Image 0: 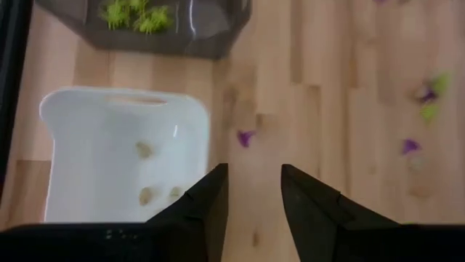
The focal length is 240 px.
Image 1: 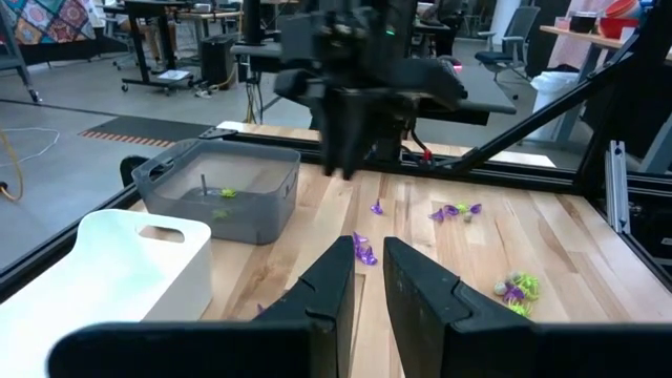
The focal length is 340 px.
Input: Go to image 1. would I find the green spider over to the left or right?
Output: right
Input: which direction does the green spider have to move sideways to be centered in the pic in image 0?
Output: right
